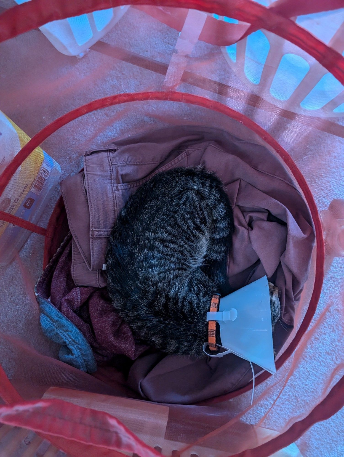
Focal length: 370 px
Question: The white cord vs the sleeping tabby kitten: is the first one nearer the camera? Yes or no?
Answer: yes

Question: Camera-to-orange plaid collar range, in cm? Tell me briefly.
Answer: Roughly 53 cm.

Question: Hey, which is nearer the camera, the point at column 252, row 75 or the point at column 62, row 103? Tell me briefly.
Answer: I'd say the point at column 252, row 75.

